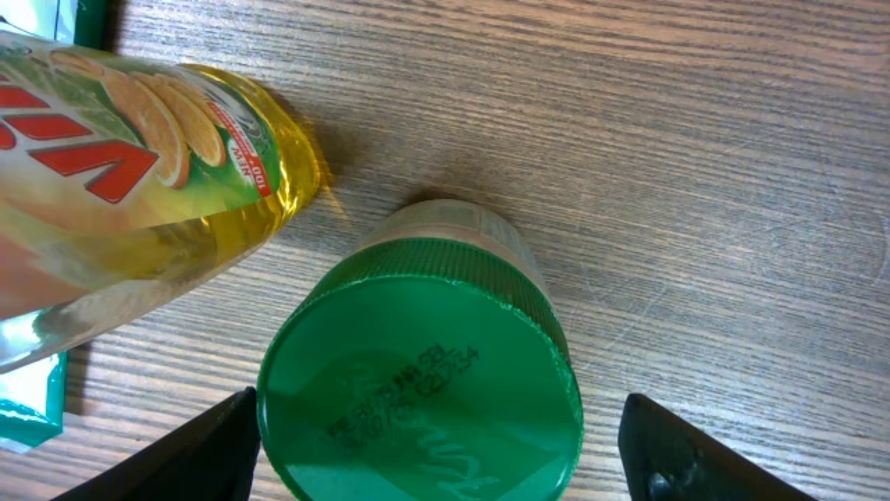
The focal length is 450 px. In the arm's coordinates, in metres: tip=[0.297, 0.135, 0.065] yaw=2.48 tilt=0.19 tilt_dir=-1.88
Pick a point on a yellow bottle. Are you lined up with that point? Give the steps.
Yellow bottle: at (162, 167)
Going straight down, the gripper lands at: (439, 415)
Offset right in the image ≈ -0.056 m
Offset up in the image ≈ 0.050 m
Image right, in the arm's axes = (cos(yaw), sin(yaw)) = (cos(2.48), sin(2.48)) = (-0.789, 0.614)
Image up, in the arm's axes = (-sin(yaw), cos(yaw)) = (-0.614, -0.789)
Move = offset right × image right + offset up × image up = -0.056 × (-0.789, 0.614) + 0.050 × (-0.614, -0.789) = (0.013, -0.074) m
New position = tip + move = (0.297, 0.135) + (0.013, -0.074) = (0.310, 0.061) m
Distance to move = √(0.013² + (-0.074)²) = 0.075 m
Lined up (within 0.02 m)? 0.075 ≥ 0.02, so no
